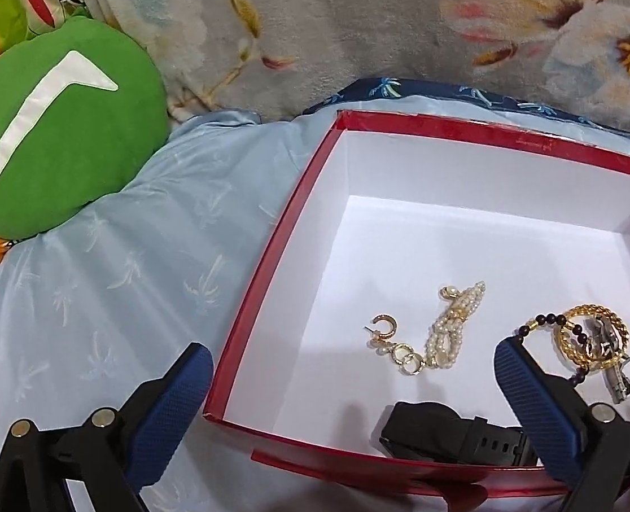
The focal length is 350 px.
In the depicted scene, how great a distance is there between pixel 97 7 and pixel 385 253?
52.5 cm

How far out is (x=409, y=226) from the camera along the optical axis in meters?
0.294

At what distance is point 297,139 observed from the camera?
1.242 ft

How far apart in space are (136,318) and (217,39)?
33.4 centimetres

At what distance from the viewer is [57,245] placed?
1.108ft

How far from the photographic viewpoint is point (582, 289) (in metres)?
0.226

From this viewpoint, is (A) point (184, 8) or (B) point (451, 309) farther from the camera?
(A) point (184, 8)

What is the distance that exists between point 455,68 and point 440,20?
0.067m

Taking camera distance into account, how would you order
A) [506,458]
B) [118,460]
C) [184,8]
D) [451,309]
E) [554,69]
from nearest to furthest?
[118,460]
[506,458]
[451,309]
[554,69]
[184,8]

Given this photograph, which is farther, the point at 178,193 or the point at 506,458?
the point at 178,193

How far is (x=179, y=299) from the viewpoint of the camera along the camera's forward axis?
268 mm

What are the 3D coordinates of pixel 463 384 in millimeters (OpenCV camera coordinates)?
(93, 83, 198)

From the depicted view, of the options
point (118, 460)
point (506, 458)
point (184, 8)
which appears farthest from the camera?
point (184, 8)

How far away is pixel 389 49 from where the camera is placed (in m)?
0.341

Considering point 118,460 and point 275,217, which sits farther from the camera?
point 275,217

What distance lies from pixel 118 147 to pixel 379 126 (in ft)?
1.133

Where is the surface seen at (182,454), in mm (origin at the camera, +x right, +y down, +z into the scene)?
(-87, 126, 184)

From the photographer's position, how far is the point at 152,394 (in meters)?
0.079

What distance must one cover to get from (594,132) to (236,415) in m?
0.453

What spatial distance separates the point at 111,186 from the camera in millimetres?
404

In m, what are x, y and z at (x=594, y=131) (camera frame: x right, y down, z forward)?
(0.333, -0.149, 0.299)

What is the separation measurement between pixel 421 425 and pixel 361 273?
129 mm

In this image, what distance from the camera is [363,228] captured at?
299 millimetres
